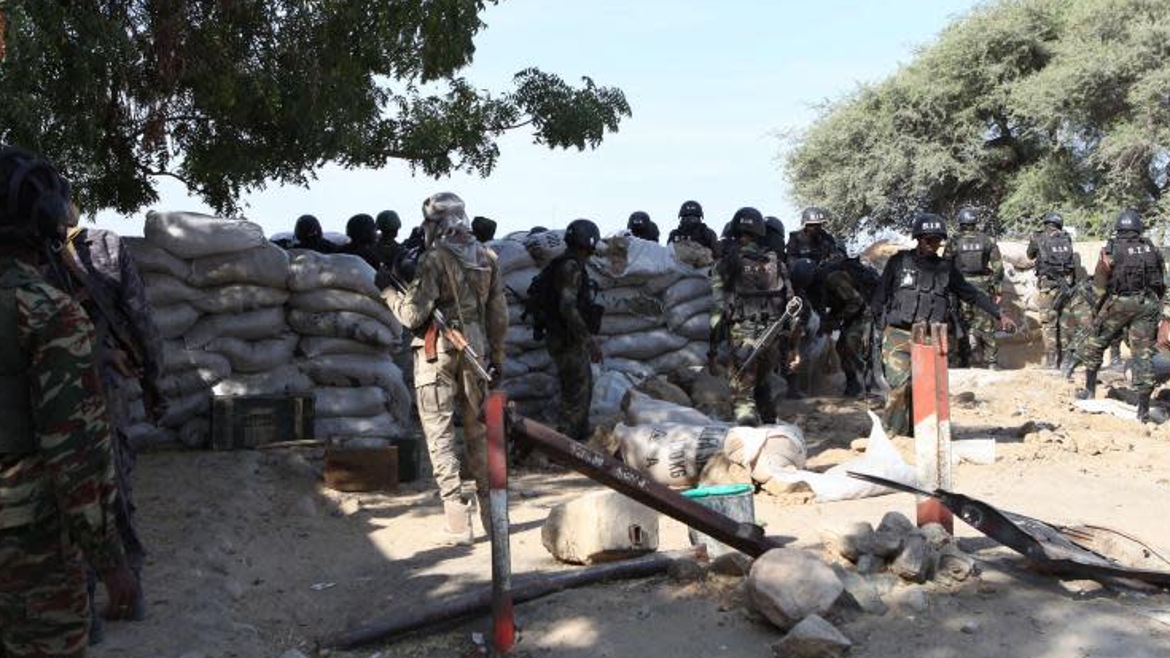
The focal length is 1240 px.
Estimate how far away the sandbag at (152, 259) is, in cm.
732.4
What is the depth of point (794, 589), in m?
4.14
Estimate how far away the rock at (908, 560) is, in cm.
445.7
